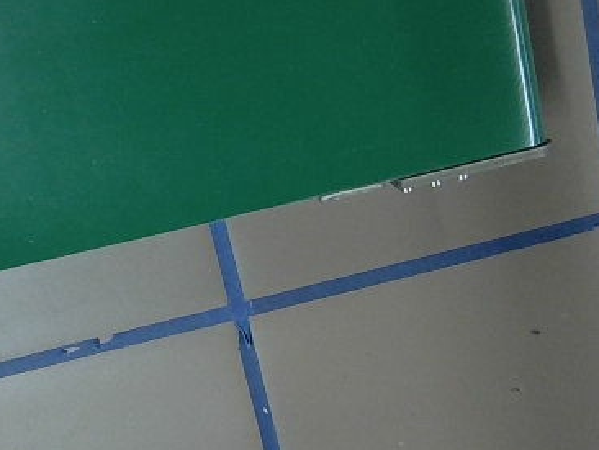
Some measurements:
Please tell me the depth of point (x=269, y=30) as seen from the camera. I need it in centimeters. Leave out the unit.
36.2
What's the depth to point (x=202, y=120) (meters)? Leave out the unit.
0.366
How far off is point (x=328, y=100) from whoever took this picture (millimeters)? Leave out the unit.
371
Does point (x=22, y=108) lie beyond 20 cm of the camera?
yes
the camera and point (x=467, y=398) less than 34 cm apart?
no
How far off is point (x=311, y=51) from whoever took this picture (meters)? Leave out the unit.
0.366
